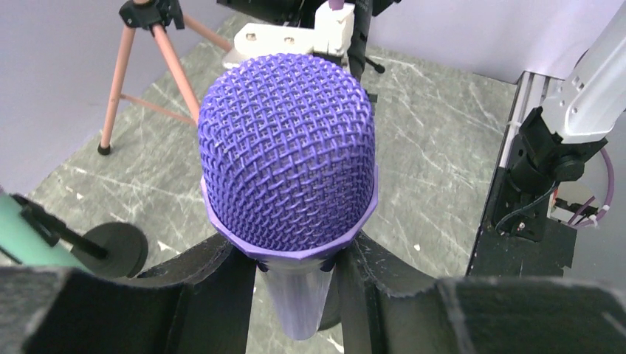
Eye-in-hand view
Say the depth of the spot at [154, 59]. A rough figure will do. Write numbers in words.
sixty-nine centimetres
Is the spot at [86, 155] nearer to the camera than the spot at [518, 217], or the other way round?
the spot at [518, 217]
The spot at [444, 97] is how far from the camera? A rough figure will do. Write numbers in words.
sixty-four centimetres
